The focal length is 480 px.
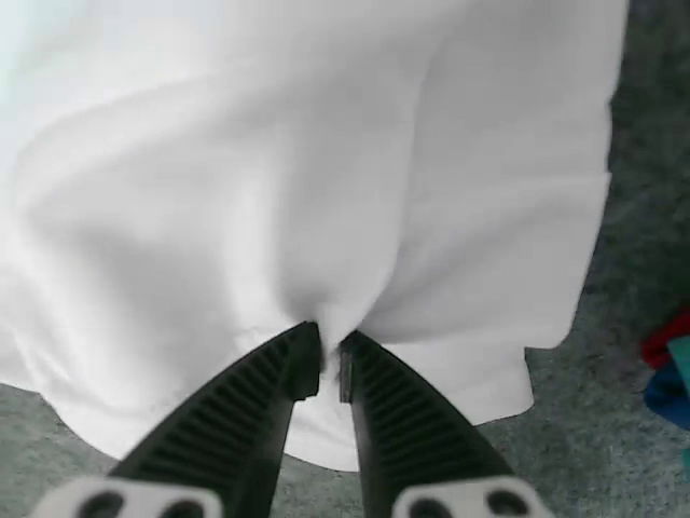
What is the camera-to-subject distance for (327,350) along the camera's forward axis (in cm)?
13.0

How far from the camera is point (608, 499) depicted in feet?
0.643

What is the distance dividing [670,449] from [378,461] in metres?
0.148

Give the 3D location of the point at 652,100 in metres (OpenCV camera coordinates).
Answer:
(0.065, -0.035, 0.106)

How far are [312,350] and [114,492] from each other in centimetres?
5.4

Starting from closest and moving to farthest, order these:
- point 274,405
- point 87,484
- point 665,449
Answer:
point 87,484 < point 274,405 < point 665,449

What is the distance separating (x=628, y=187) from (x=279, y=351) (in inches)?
3.65

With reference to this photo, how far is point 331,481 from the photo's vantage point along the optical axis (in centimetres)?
19.6

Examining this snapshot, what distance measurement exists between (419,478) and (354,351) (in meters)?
0.041

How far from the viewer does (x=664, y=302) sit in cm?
14.0

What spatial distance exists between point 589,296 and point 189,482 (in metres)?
0.113

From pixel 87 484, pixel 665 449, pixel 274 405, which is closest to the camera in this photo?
pixel 87 484

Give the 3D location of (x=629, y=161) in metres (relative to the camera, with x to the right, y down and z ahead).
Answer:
(0.064, -0.023, 0.115)

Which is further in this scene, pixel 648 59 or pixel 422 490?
pixel 648 59

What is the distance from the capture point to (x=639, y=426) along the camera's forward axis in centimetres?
17.1

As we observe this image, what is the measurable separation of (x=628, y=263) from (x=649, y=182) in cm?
2.4

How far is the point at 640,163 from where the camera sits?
11.5cm

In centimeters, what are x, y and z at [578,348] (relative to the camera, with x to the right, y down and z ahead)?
(6.9, 2.7, 15.0)

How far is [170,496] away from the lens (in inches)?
2.86

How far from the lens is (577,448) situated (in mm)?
179

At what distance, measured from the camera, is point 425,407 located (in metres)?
0.099

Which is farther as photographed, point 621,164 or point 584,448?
point 584,448

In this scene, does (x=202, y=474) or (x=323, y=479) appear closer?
(x=202, y=474)
